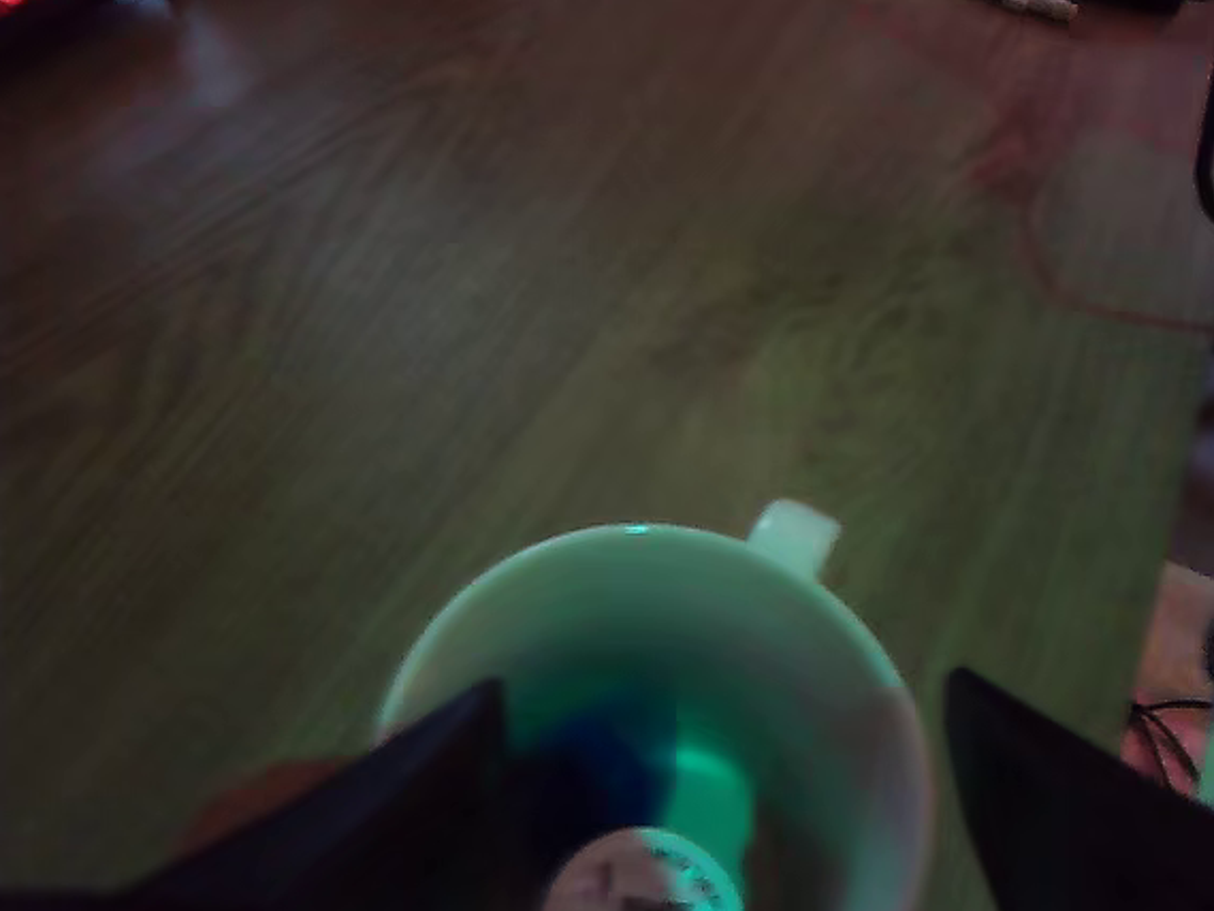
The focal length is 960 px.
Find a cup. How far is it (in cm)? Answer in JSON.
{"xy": [745, 715], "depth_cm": 18.5}
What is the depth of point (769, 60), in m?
0.38
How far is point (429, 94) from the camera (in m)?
0.35
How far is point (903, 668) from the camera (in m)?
0.24
